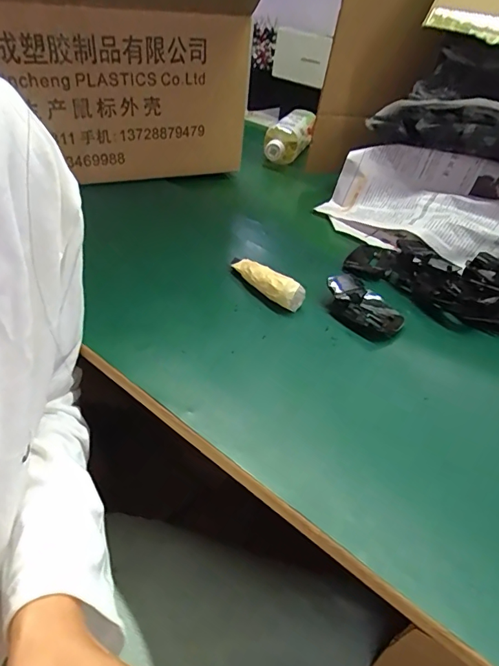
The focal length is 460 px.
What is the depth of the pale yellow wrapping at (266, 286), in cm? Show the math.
Edges: (232, 262), (302, 303)
True size ≈ 8.2 cm
Apparent size = sqrt((302 - 232)^2 + (303 - 262)^2) = 81 px
Distance = focal length * true size / apparent size = 460 * 8.2 / 81 = 46.6 cm
